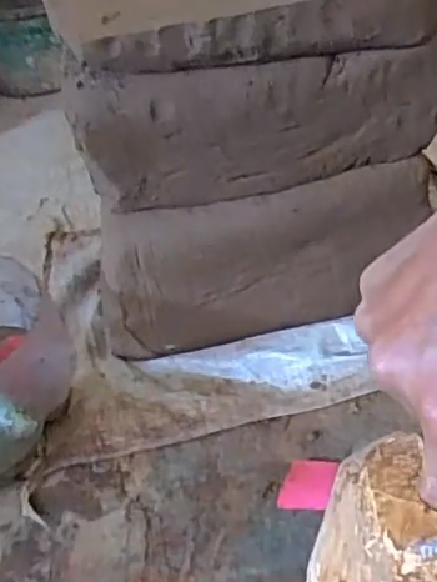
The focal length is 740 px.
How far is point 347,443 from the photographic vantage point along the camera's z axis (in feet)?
2.097

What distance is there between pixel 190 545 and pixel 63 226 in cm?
53.8

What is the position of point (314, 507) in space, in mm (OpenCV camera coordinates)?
(77, 176, 588)

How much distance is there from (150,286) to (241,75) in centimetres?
21.1

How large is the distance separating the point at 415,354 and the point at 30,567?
441 millimetres

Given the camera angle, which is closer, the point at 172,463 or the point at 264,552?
the point at 264,552

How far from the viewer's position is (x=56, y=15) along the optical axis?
61.9cm

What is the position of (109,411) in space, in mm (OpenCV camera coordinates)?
(-99, 111, 691)

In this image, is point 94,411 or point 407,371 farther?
point 94,411

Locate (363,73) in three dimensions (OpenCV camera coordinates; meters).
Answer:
(0.119, -0.178, 0.598)

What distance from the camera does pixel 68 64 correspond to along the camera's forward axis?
0.621 metres

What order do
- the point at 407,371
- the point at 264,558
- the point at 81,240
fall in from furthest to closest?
1. the point at 81,240
2. the point at 264,558
3. the point at 407,371

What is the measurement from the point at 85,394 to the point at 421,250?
50.1 cm

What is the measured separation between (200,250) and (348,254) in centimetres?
14.6

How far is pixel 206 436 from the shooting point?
662mm

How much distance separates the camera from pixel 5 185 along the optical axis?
1.102m

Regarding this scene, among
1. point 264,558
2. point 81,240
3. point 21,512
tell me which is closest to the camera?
point 264,558

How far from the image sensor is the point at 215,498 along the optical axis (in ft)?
2.011

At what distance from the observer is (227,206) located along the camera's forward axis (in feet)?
2.170

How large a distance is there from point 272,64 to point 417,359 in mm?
386

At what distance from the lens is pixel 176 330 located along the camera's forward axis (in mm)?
734

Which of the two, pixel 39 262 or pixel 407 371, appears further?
pixel 39 262

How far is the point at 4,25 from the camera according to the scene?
1298 mm
